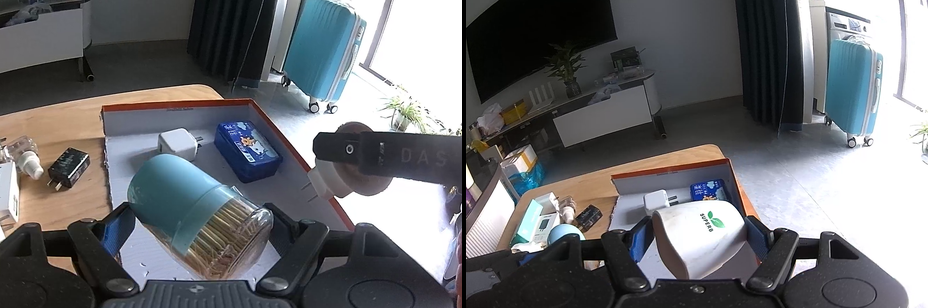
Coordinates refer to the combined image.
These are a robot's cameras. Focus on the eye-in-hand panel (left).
Which of the black charger at (68, 168) and the orange-rimmed box at (281, 139) is the camera farther from?
Answer: The orange-rimmed box.
Taking depth into account, what's the distance between the wooden table at (66, 114) and the orange-rimmed box at (281, 139)?
Answer: 30.9 cm.
Let me know the depth of the teal suitcase at (325, 48).
Answer: 109.7 cm.
